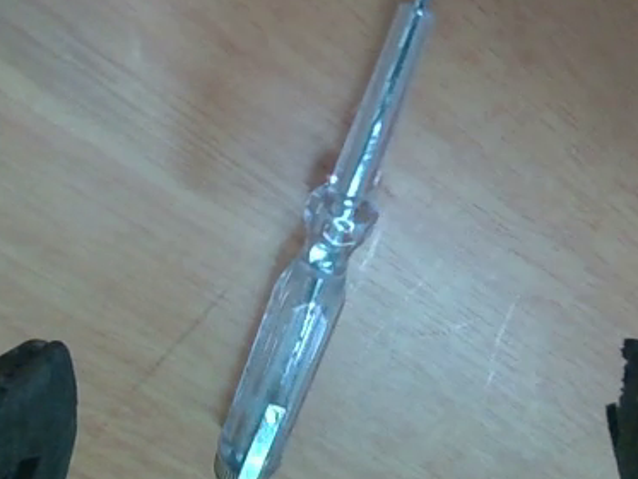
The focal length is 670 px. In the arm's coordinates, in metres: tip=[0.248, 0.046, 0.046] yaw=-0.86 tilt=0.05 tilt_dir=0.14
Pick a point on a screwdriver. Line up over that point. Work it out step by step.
Screwdriver: pixel (300, 319)
Spot straight below the gripper: (339, 248)
Error right in the image ≈ -0.008 m
Error up in the image ≈ -0.018 m
Image right, in the arm's axes = (cos(yaw), sin(yaw)) = (cos(-0.86), sin(-0.86)) = (0.652, -0.758)
Image up, in the arm's axes = (-sin(yaw), cos(yaw)) = (0.758, 0.652)
Move = error right · image right + error up · image up = -0.008 · (0.652, -0.758) + (-0.018) · (0.758, 0.652) = (-0.019, -0.006) m
Goal = tip + move = (0.248, 0.046) + (-0.019, -0.006) = (0.229, 0.040) m
Distance to move = √((-0.019)² + (-0.006)²) = 0.01992 m
Already lined up (within 0.02 m)? 0.01992 < 0.02, so yes
